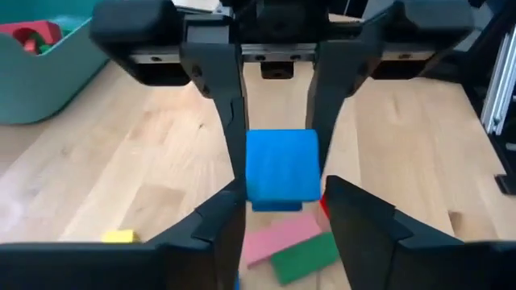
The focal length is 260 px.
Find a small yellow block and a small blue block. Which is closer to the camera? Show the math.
Small yellow block: pixel (124, 236), depth ≈ 22.7 cm
Small blue block: pixel (282, 157), depth ≈ 10.5 cm
Depths: 10.5 < 22.7
Closer to the camera: small blue block
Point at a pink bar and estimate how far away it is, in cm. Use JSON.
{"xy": [289, 232], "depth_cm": 24.1}
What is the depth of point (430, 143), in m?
0.343
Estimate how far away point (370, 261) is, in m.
0.072
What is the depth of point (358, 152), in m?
0.323
